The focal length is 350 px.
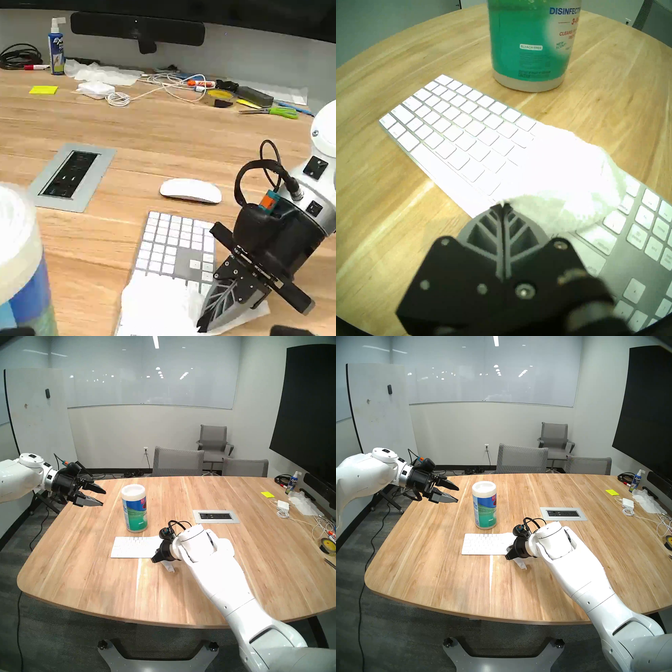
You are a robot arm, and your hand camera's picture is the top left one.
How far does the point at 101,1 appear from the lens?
4.001 ft

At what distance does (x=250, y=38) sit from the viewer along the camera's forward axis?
4.332ft

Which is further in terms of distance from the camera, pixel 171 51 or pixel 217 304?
pixel 171 51

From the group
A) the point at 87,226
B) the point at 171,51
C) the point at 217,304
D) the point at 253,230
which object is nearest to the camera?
the point at 253,230

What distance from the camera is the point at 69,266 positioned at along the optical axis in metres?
0.465

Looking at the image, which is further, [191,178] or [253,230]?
[191,178]

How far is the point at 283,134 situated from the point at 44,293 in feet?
2.813

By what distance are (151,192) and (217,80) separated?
69.9cm

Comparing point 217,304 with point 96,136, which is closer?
point 217,304

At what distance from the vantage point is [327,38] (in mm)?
1150

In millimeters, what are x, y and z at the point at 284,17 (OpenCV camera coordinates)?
(366, -478, 1148)

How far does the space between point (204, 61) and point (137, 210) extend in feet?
3.070

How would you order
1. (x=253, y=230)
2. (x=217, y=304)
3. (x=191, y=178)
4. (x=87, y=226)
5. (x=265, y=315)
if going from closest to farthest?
(x=253, y=230), (x=217, y=304), (x=265, y=315), (x=87, y=226), (x=191, y=178)

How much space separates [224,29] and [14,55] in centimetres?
80.5

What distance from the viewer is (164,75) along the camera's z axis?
135.3 cm

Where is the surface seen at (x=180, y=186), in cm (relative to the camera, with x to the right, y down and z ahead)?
(2.4, 3.1, 65.5)

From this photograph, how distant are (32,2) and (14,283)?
129.4cm

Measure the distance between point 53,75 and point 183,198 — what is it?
2.795 feet

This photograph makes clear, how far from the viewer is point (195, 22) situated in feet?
3.955

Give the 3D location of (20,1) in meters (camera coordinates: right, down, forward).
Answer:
(-0.512, -0.597, 1.249)

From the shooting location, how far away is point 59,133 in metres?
0.847

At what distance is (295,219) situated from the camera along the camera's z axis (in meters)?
0.349

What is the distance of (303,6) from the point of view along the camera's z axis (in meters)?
1.122
